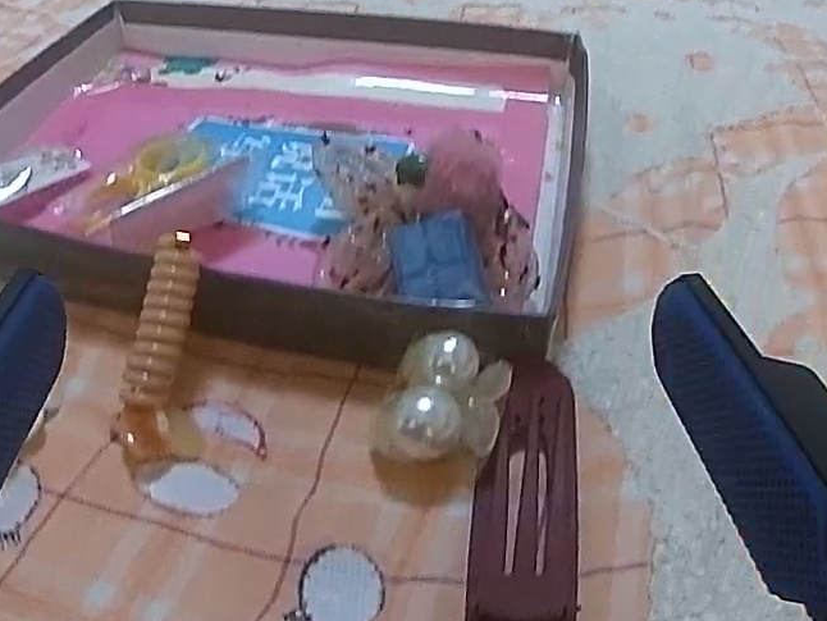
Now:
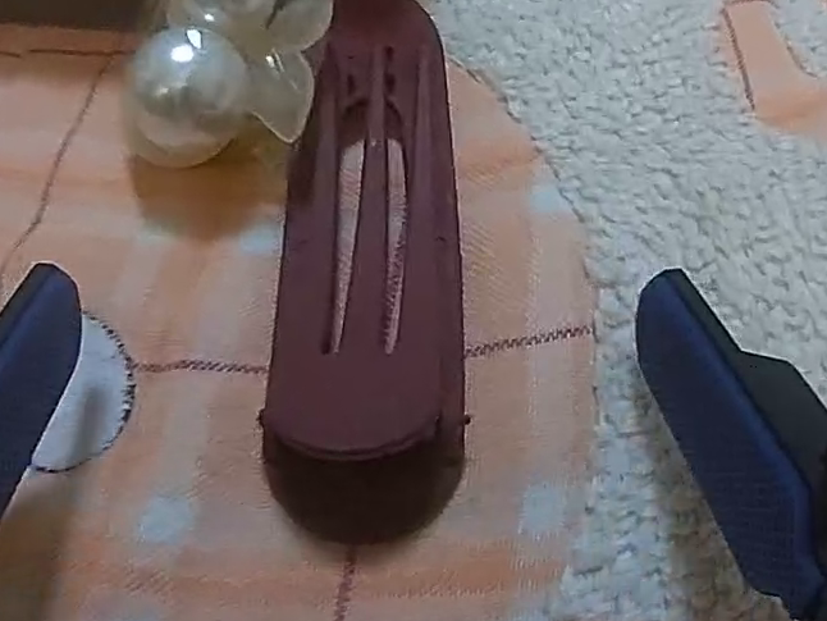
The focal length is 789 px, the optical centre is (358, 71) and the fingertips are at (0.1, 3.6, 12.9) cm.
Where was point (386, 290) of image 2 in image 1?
[536, 537]
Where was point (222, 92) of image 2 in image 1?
[446, 427]
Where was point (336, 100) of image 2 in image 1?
[508, 428]
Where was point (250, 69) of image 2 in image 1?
[463, 413]
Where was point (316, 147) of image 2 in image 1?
[497, 456]
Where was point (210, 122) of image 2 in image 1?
[438, 443]
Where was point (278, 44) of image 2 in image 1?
[479, 395]
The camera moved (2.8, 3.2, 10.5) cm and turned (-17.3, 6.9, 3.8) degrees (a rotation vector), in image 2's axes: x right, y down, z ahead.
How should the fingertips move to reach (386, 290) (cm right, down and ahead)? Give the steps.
Match in image 1: (536, 537)
Lens distortion: too large to triangulate
Estimated depth ≈ 12.5 cm
Right of the camera = (x − centre x) × depth ÷ focal length = (386 − 358) × 12.5 ÷ 789 = 0.4 cm
Down from the camera = (y − centre y) × depth ÷ focal length = (290 − 71) × 12.5 ÷ 789 = 3.5 cm
From the fingertips = (right, down, depth) − fingertips = (0.4, 3.5, 12.5) − (0.1, 3.6, 12.9) = (0.3, -0.1, -0.4) cm
Would the fingertips close on that exact spot? yes
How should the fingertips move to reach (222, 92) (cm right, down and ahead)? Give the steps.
Match in image 1: (446, 427)
Lens distortion: too large to triangulate
Estimated depth ≈ 14.0 cm
Right of the camera = (x − centre x) × depth ÷ focal length = (222 − 358) × 14.0 ÷ 789 = -2.4 cm
Down from the camera = (y − centre y) × depth ÷ focal length = (92 − 71) × 14.0 ÷ 789 = 0.4 cm
From the fingertips = (right, down, depth) − fingertips = (-2.4, 0.4, 14.0) − (0.1, 3.6, 12.9) = (-2.5, -3.2, 1.1) cm
Would the fingertips close on that exact spot? no
